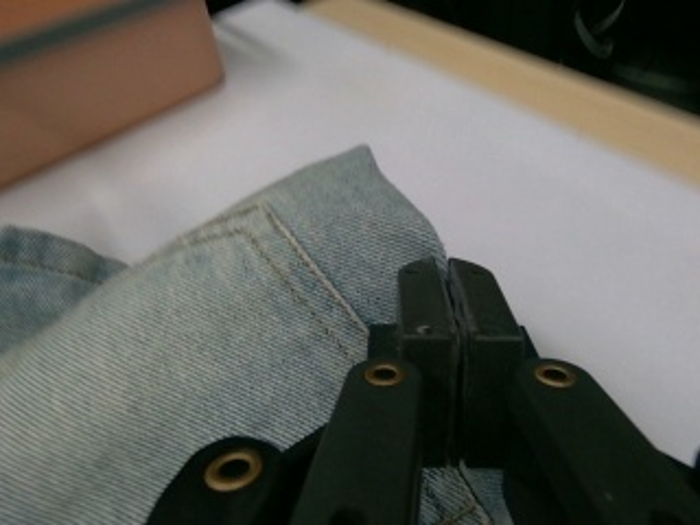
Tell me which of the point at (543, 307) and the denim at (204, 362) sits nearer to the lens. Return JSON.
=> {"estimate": "denim at (204, 362)"}
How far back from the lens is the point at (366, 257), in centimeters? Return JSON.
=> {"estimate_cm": 14.9}
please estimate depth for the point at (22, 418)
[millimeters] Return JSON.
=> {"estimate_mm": 142}
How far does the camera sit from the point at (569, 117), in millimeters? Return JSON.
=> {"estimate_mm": 360}
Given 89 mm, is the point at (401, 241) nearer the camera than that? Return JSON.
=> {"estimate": false}
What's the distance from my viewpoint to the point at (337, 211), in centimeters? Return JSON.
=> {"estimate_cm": 16.3}
